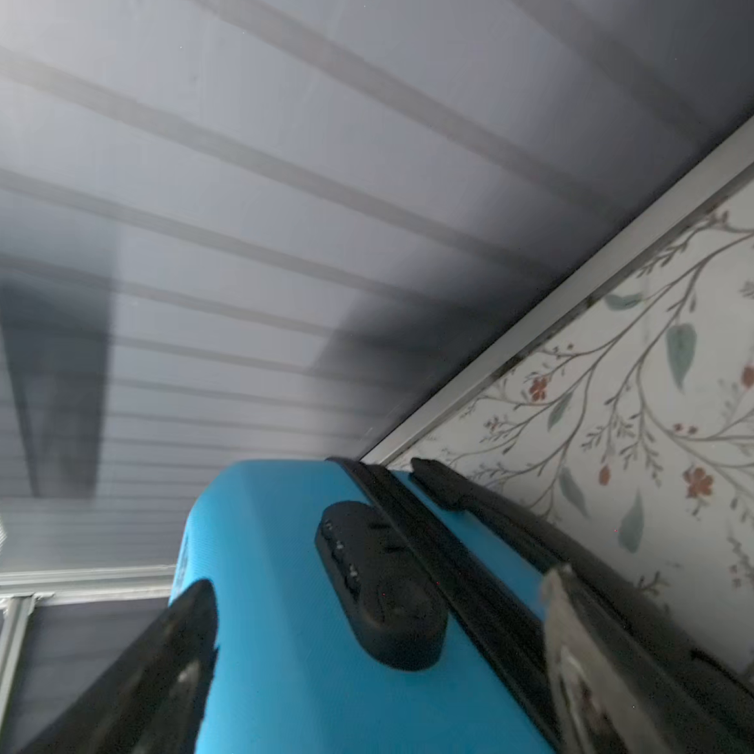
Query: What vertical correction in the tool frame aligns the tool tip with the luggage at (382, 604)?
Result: You'd move 53 millimeters down.
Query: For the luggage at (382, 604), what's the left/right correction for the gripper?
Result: Something like 1 millimeter to the right.
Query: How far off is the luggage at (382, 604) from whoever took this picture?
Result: I'd say 151 millimeters.
